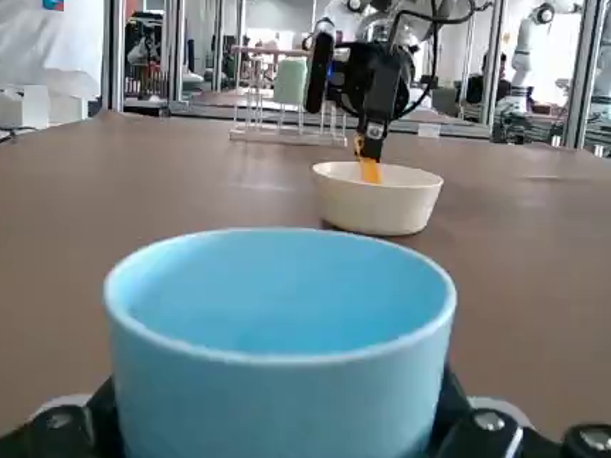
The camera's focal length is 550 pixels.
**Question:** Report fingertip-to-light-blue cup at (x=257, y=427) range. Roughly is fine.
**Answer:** About 7 cm.

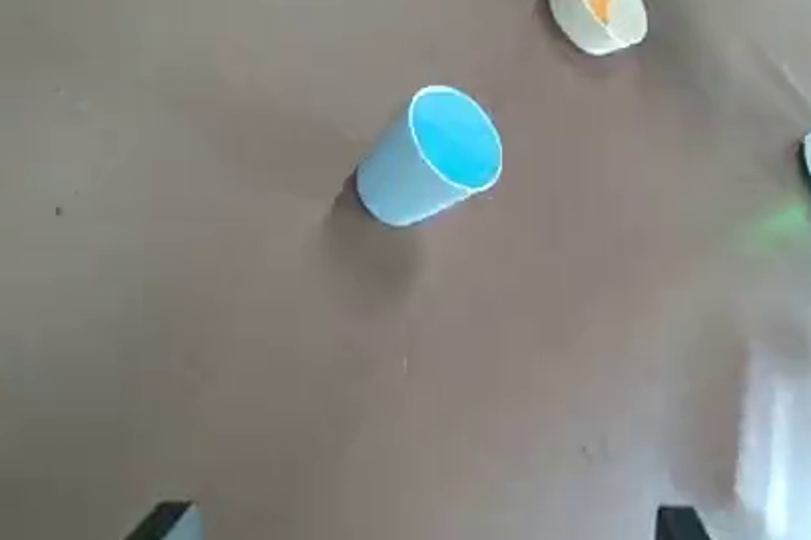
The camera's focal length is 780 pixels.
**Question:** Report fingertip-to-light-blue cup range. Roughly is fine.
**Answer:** About 34 cm.

